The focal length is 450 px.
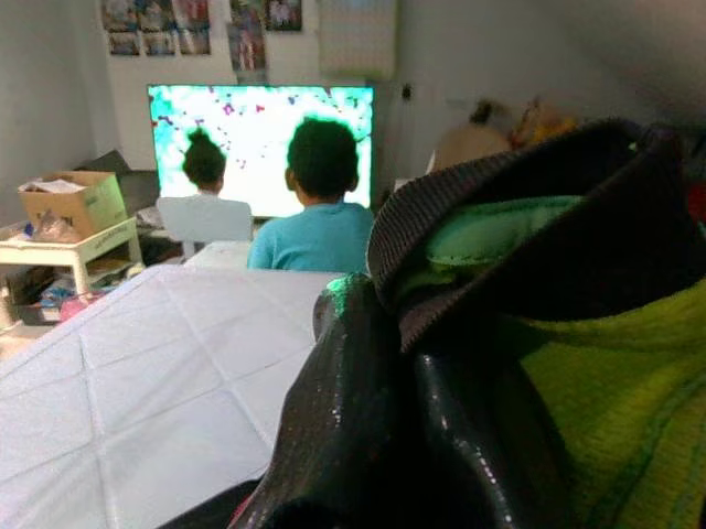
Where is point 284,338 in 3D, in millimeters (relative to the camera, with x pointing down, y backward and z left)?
(85, -485, 75)

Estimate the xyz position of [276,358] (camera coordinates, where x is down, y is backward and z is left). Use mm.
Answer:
(99, -449, 77)

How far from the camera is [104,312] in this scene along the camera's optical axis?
0.532 m

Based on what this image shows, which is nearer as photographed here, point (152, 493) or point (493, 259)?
point (493, 259)

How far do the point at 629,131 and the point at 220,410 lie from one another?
0.370 meters

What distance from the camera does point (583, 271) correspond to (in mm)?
69

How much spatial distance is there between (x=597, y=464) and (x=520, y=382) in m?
0.022

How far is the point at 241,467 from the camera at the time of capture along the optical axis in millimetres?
314

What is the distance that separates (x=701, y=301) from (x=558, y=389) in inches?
1.01

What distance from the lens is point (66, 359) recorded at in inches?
17.20

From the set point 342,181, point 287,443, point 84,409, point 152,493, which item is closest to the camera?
point 287,443

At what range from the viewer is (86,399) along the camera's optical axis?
380 millimetres

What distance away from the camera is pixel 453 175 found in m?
0.069

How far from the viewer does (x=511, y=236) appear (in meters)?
0.068

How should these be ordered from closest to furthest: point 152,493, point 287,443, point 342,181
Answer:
point 287,443, point 152,493, point 342,181

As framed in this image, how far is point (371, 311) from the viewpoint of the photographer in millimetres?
72

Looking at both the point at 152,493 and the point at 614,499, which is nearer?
the point at 614,499

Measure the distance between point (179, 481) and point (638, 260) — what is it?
32.0cm

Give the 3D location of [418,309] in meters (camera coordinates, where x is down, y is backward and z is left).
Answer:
(0.008, -0.070, -0.010)

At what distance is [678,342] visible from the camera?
0.070m

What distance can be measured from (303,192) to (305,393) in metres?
1.004

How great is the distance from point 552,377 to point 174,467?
31.0 cm
